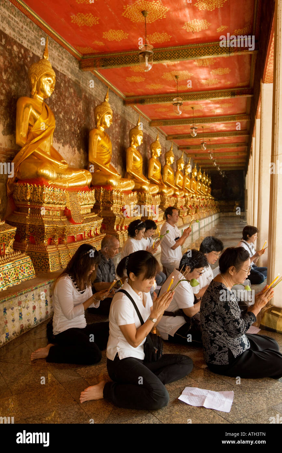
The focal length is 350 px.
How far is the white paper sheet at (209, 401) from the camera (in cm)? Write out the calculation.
Edge pixels: (178, 397), (232, 402)
Real span ≈ 33.5 cm
Apparent span = sqrt((232 - 178)^2 + (402 - 397)^2) = 54 px
Depth = focal length * real span / apparent span = 350 * 33.5 / 54 = 217.1 cm
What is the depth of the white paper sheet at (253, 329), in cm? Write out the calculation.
Edge pixels: (247, 330), (260, 330)
Real span ≈ 12.1 cm
Apparent span = 260 - 247 = 13 px
Depth = focal length * real span / apparent span = 350 * 12.1 / 13 = 325.8 cm
